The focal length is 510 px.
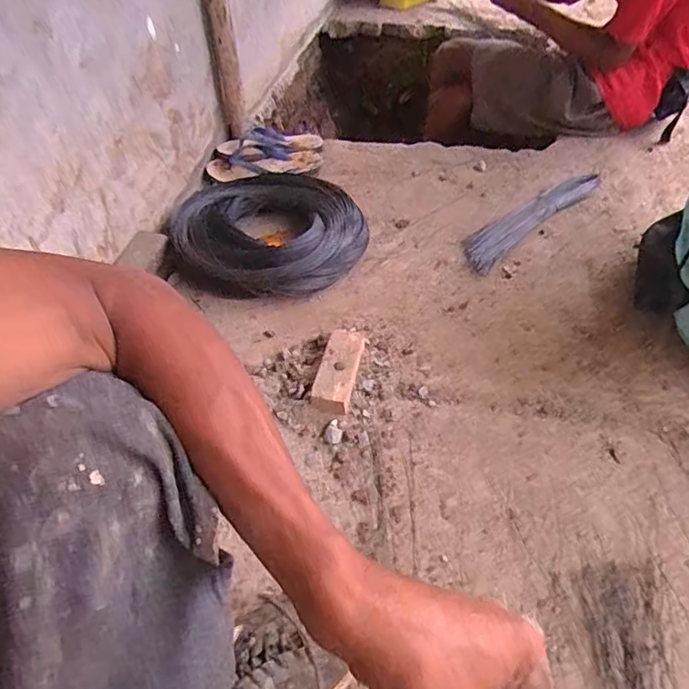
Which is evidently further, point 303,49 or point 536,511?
point 303,49

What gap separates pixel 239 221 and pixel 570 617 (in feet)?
2.707

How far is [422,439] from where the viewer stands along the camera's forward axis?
721mm

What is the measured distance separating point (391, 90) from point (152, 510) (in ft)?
6.345

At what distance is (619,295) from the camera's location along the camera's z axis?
0.872 meters

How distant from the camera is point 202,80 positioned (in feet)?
3.062

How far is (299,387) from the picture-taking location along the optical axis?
76.9 cm

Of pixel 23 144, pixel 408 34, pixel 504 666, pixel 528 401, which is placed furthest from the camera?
pixel 408 34

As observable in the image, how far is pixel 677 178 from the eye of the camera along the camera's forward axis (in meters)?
1.105

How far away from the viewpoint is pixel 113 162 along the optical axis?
0.808 metres

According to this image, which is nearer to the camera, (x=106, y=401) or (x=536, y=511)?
(x=106, y=401)

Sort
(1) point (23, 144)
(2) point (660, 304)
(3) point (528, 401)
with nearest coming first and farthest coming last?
(1) point (23, 144)
(3) point (528, 401)
(2) point (660, 304)

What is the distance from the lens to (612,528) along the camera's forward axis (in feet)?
2.065

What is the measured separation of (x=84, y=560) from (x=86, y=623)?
0.109ft

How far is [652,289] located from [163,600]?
87.6 cm

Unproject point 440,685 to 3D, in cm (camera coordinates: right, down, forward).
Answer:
(3.9, 13.8, 20.5)

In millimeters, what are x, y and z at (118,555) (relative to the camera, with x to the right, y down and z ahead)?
(-104, 97, 233)

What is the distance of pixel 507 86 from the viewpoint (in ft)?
4.035

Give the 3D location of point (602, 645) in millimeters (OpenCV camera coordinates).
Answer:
(279, 325, 547)

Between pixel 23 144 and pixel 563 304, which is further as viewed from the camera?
pixel 563 304

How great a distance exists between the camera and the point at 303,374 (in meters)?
0.788

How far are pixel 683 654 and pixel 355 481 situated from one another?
0.401m

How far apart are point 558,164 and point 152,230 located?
88.8cm
